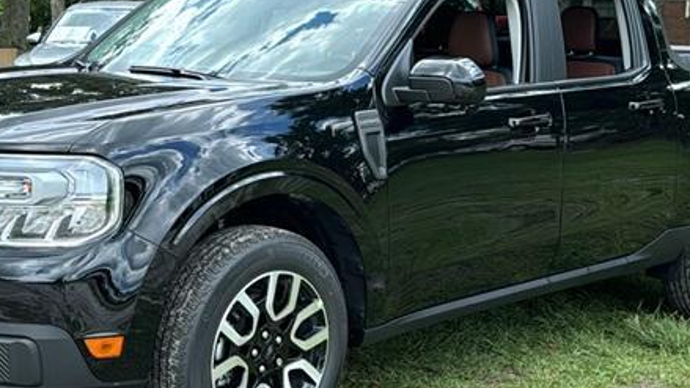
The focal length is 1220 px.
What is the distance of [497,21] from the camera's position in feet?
17.3

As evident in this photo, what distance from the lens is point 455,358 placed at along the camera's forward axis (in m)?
5.33

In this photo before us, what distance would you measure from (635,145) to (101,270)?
2780 mm

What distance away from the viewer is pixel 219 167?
3.84 m

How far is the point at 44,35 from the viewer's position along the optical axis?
1657cm

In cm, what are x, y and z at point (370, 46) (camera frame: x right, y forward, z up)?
(9, 447, 54)

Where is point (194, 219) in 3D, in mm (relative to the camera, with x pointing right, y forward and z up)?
(-468, 3781, -77)

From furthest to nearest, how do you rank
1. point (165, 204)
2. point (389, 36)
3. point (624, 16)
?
point (624, 16)
point (389, 36)
point (165, 204)

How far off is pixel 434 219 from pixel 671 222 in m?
1.71

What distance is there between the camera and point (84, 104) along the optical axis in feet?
12.9

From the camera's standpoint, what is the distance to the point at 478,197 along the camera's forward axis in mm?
4704

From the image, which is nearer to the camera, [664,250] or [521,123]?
[521,123]

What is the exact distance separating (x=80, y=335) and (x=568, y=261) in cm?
240

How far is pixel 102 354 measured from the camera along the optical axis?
361 centimetres

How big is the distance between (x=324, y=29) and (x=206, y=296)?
4.41 ft

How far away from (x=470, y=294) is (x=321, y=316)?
0.86 m

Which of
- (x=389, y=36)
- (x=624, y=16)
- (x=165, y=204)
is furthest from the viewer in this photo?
(x=624, y=16)

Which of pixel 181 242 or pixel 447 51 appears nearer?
pixel 181 242

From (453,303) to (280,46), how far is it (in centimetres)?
119

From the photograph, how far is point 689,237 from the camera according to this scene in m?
5.86

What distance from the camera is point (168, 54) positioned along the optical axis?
4846 millimetres

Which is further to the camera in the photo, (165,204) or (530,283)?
(530,283)

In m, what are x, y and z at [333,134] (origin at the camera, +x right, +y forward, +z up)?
(-0.04, 4.17, 0.20)
